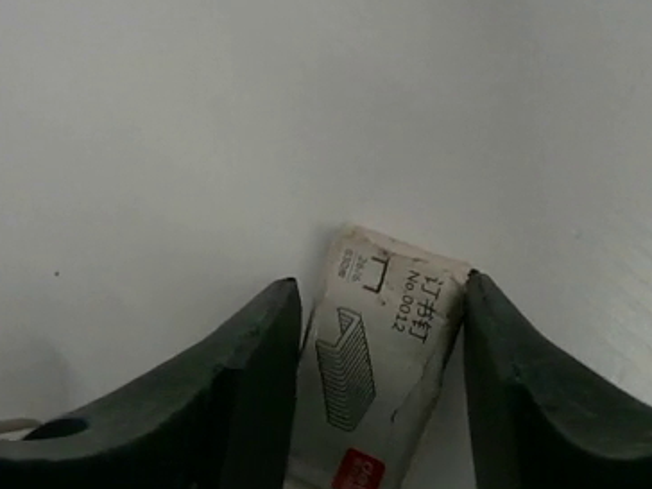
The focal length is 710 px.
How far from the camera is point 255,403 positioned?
0.101m

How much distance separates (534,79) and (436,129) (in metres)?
0.026

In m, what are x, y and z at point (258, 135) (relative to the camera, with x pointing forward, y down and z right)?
(0.168, -0.026, -0.015)

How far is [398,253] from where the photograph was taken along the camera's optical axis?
5.37 inches

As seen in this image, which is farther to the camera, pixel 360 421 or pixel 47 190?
pixel 47 190

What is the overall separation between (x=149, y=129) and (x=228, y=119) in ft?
0.063

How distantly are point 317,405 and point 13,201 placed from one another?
93mm

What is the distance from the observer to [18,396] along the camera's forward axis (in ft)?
0.550

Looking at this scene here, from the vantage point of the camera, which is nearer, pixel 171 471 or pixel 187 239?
pixel 171 471

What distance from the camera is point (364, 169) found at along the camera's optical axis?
161 millimetres

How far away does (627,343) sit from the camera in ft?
0.471

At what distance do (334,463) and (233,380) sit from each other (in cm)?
4.9

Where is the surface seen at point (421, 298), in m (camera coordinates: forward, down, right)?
(0.133, 0.010, 0.018)

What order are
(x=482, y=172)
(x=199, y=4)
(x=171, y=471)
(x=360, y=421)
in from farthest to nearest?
1. (x=199, y=4)
2. (x=482, y=172)
3. (x=360, y=421)
4. (x=171, y=471)

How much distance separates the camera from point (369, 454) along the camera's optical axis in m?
0.133

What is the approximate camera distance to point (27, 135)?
0.179m

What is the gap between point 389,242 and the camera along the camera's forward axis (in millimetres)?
142

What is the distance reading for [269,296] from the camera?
13.2 cm

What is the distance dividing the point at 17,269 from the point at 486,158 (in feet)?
0.366

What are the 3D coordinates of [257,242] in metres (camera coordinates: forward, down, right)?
(0.163, -0.001, -0.015)

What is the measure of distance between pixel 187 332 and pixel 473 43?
3.65 inches

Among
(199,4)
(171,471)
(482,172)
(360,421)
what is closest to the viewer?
(171,471)

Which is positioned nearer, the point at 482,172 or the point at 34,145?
the point at 482,172
